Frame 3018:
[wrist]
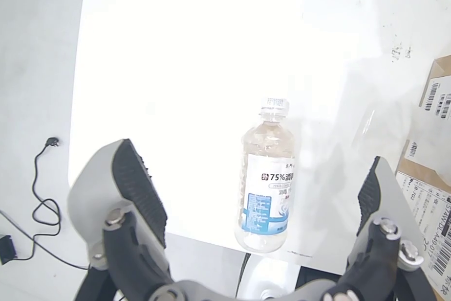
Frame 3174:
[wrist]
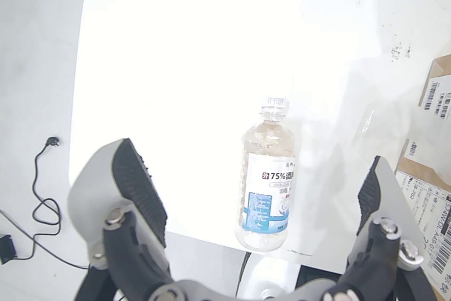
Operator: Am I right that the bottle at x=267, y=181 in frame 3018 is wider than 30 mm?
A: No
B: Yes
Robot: B: Yes
